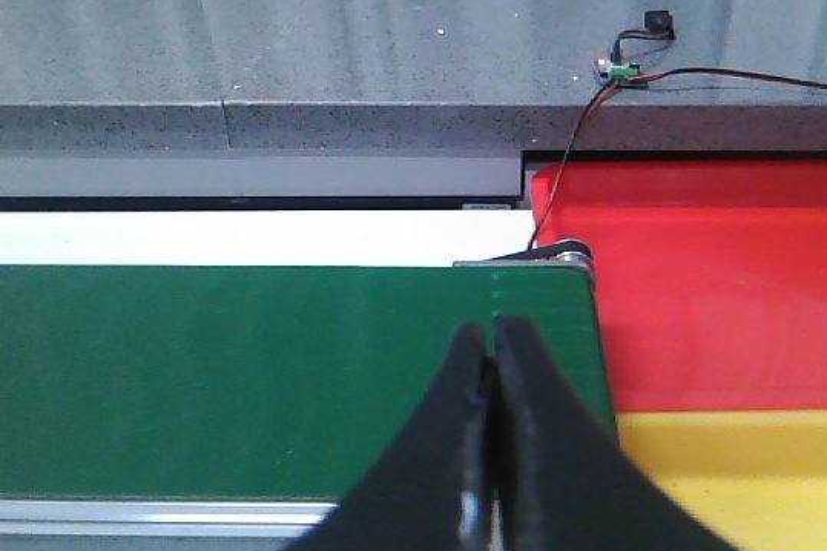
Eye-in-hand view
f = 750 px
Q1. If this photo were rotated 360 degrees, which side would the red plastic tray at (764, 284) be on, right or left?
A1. right

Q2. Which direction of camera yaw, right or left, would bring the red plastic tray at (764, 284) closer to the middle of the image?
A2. right

